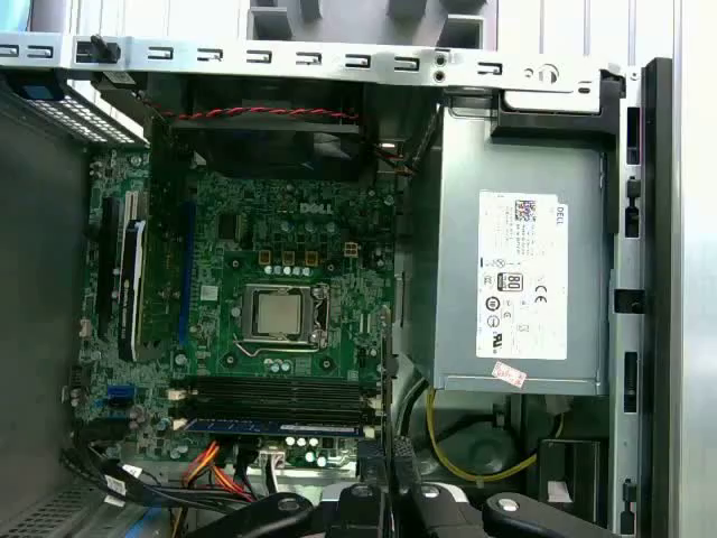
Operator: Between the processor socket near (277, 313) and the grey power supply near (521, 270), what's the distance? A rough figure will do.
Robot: 0.19 m
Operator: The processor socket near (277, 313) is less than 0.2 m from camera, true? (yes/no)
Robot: No
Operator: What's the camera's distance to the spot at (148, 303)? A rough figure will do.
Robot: 0.28 m
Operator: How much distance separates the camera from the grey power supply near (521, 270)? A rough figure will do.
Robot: 0.21 m
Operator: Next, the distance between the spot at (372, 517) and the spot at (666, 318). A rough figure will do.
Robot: 0.16 m
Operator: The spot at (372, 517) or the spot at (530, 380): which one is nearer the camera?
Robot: The spot at (372, 517)
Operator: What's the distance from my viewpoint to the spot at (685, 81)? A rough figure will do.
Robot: 0.19 m
